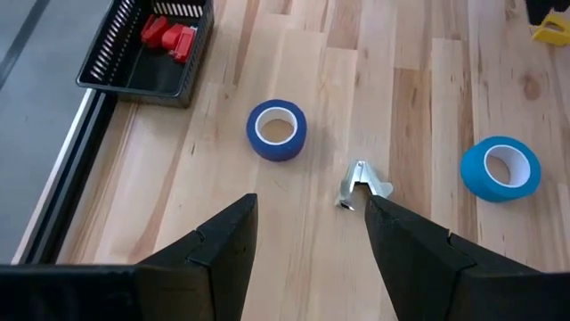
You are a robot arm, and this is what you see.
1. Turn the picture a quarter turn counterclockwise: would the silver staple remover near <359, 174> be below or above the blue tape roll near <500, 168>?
Below.
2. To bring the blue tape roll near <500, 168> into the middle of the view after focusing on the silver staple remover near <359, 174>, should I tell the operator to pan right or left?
Right.
